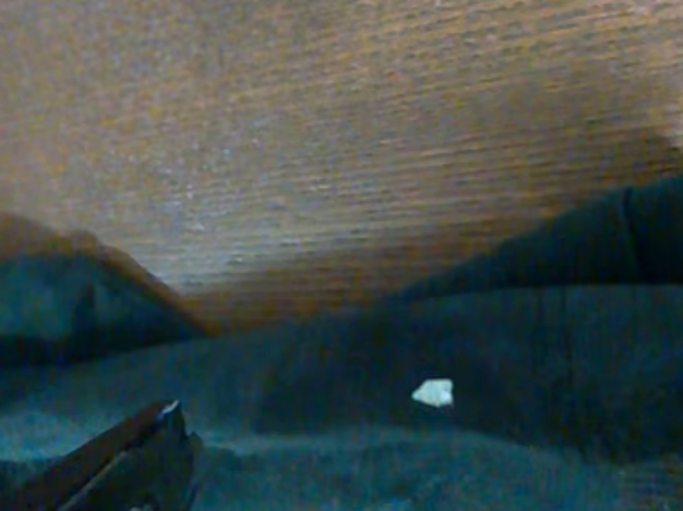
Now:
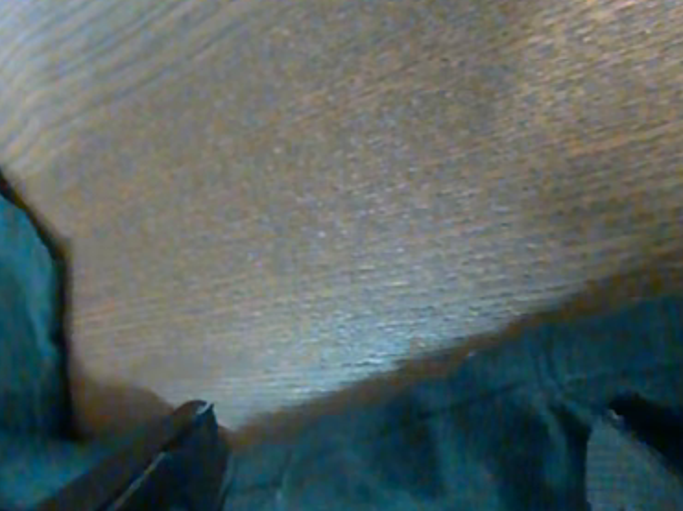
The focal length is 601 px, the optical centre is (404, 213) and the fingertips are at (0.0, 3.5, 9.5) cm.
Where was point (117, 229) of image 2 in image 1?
[0, 30]
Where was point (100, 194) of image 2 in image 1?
out of view
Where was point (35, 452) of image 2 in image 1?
out of view
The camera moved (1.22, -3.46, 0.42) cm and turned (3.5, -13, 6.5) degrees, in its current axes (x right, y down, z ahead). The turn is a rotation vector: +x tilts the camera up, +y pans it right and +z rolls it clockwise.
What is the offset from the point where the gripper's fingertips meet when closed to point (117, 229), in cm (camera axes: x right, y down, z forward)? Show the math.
In image 1: (0, 30)
Lens distortion: small
With the camera's turn undone = (0, 30) rotated by (-3.5, 13, -6.5) degrees = (165, 121)
Shift in y = 121 - 229 = -108 px
Pixels from centre = 121 - 213 = -92 px
Depth = (focal length * move down - pixels from centre * move ahead) / shift = (601 * (-3.46) - (-92) * 0.42) / (-108) = (-2079.46 - (-38.64)) / (-108) = -2040.82 / (-108) = 18.9 cm
Right of the camera = (x - centre x) * depth / focal length = (117 - 404) * 18.9 / 601 = -9.0 cm
Down from the camera = (y - centre y) * depth / focal length = (229 - 213) * 18.9 / 601 = 0.5 cm
Offset = (right, down, depth) - fingertips = (-9.0, 0.5, 18.9) - (0.0, 3.5, 9.5) = (-9.0, -3.0, 9.4) cm
Is that point where the fingertips would close? no
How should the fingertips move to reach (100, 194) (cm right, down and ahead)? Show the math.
In image 1: out of view, so can't triangulate
Depth ≈ 19.2 cm
Right of the camera = (x - centre x) * depth / focal length = (100 - 404) * 19.2 / 601 = -9.7 cm
Down from the camera = (y - centre y) * depth / focal length = (194 - 213) * 19.2 / 601 = -0.6 cm
Offset = (right, down, depth) - fingertips = (-9.7, -0.6, 19.2) - (0.0, 3.5, 9.5) = (-9.7, -4.1, 9.7) cm
Is that point where the fingertips would close? no
